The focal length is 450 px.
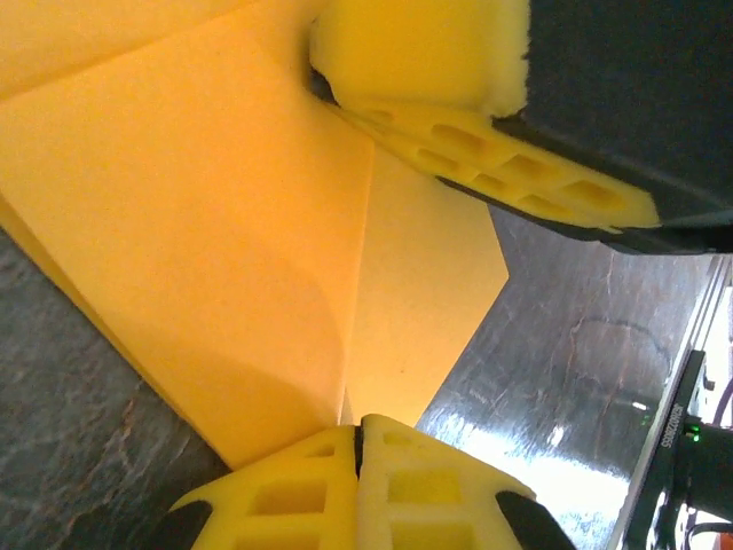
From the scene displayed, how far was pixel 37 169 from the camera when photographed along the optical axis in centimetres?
5.4

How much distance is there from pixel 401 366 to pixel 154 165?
7.0 centimetres

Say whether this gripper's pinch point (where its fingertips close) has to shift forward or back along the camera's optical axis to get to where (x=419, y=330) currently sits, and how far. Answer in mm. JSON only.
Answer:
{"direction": "forward", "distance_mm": 18}

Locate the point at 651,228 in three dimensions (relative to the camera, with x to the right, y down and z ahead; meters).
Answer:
(0.053, -0.009, 0.081)

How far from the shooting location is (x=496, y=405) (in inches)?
5.65

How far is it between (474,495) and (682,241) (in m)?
0.061

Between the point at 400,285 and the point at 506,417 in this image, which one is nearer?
the point at 400,285

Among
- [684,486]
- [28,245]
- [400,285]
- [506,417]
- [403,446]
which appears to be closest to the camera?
[28,245]

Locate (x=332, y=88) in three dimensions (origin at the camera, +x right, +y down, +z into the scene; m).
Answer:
(-0.005, -0.031, 0.075)

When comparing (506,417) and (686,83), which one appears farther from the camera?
(506,417)

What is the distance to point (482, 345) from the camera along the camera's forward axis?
0.134m

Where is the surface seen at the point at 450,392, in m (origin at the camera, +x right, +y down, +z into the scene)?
(0.025, 0.032, 0.124)

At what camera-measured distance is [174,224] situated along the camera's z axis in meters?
0.067

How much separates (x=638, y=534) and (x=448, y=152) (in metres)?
0.330

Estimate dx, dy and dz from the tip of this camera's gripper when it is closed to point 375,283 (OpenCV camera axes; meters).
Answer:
(0.002, -0.033, 0.005)

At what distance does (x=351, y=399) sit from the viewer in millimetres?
96

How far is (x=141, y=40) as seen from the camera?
0.204ft

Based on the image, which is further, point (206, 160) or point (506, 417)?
point (506, 417)

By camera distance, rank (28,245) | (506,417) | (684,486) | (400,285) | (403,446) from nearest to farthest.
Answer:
(28,245) < (403,446) < (400,285) < (506,417) < (684,486)

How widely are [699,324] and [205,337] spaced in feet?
1.548

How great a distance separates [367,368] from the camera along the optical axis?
0.099m

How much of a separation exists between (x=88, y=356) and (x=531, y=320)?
0.137m

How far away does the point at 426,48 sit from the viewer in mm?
63

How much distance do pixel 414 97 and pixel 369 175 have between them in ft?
0.103

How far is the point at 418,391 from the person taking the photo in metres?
0.113

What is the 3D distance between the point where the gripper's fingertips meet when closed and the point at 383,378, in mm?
15

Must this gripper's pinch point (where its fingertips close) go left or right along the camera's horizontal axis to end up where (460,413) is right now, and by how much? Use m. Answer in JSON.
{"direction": "right", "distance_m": 0.027}
